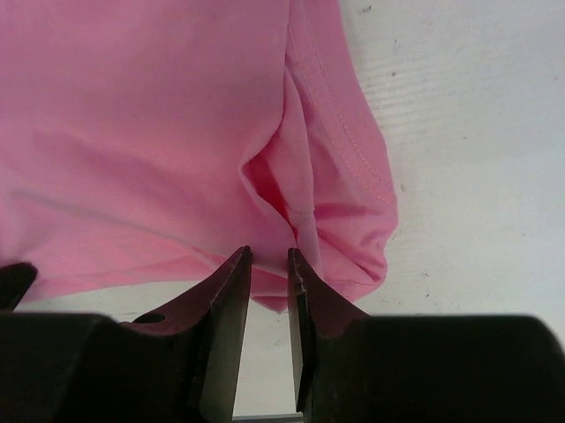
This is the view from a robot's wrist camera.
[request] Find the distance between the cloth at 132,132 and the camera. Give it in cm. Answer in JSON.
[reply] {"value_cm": 15.7}
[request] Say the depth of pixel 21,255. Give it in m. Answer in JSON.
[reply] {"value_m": 0.198}
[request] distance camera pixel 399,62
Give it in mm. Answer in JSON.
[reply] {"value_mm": 141}
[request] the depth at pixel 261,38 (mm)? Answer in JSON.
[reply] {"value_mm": 133}
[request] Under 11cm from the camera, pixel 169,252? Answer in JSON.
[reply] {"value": false}
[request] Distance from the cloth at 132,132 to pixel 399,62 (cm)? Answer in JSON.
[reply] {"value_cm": 12.0}
